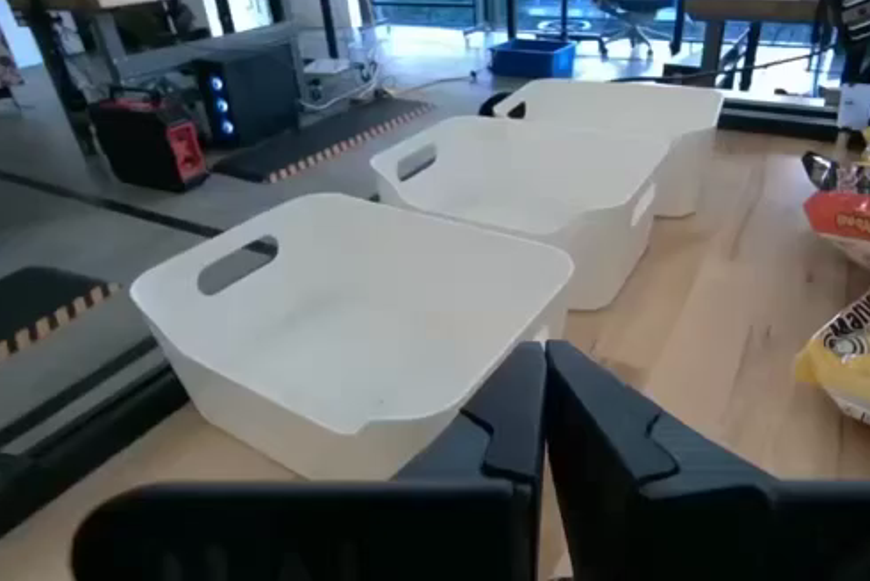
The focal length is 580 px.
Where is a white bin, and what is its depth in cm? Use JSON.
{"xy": [334, 356], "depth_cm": 34.8}
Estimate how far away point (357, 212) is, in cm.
36.0
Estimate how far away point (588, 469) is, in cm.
7.5
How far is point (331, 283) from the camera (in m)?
0.382
